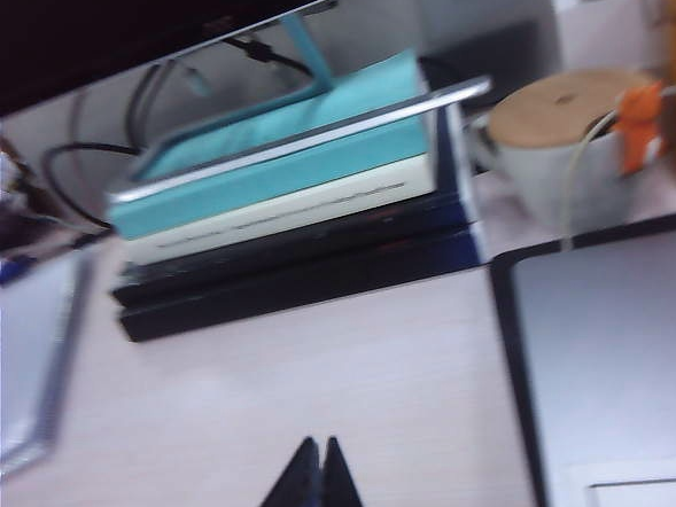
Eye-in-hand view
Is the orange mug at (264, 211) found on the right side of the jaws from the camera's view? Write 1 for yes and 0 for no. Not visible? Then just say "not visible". not visible
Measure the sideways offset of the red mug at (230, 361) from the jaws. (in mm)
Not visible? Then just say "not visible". not visible
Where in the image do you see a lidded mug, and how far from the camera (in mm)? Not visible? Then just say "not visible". (562, 140), 300 mm
